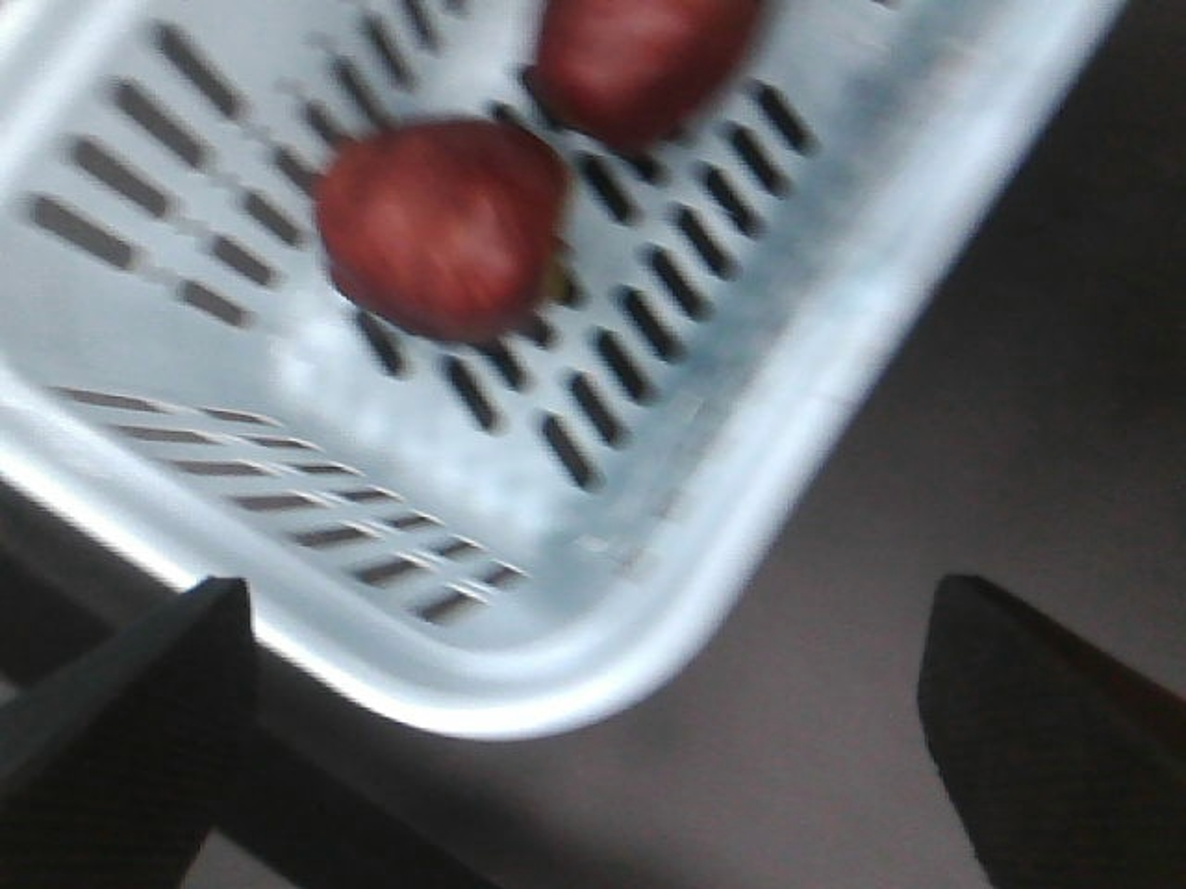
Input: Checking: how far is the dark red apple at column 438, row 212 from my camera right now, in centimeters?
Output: 27.6
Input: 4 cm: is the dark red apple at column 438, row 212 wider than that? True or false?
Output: true
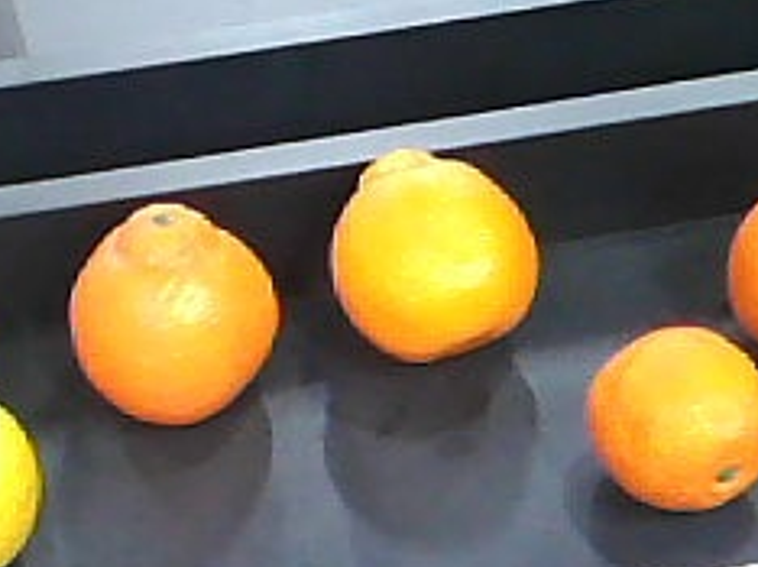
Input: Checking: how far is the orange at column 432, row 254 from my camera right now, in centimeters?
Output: 68.9
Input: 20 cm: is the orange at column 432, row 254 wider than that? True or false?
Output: false
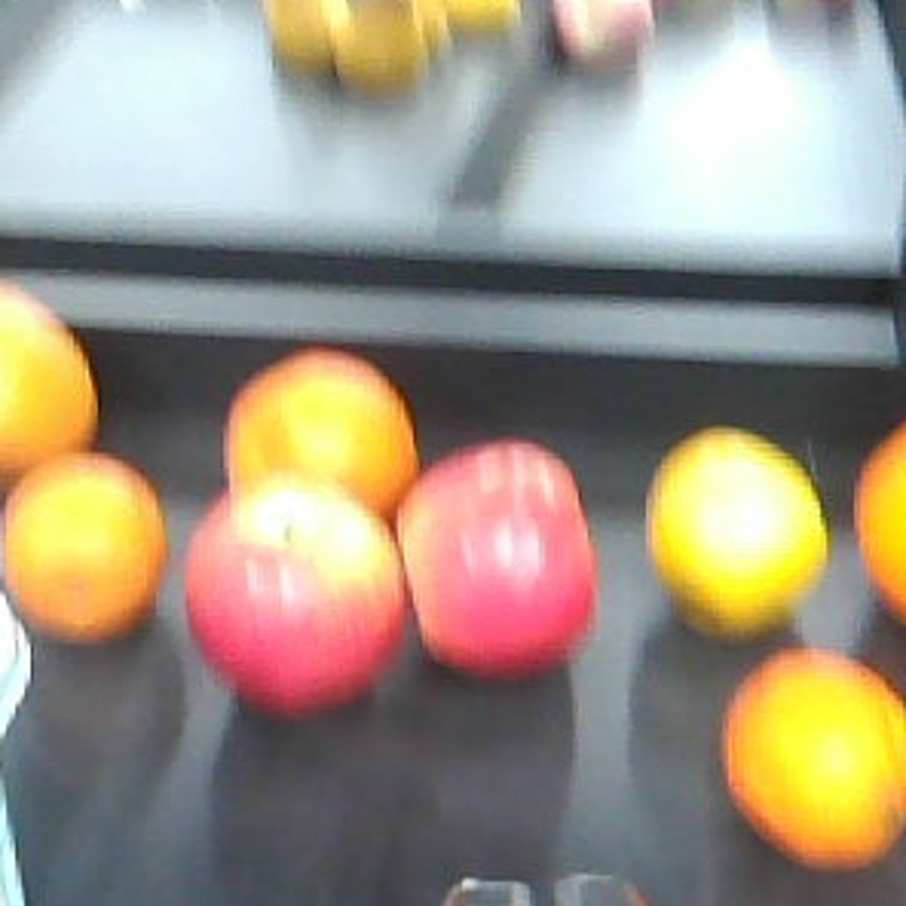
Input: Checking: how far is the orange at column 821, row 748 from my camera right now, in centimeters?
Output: 56.5
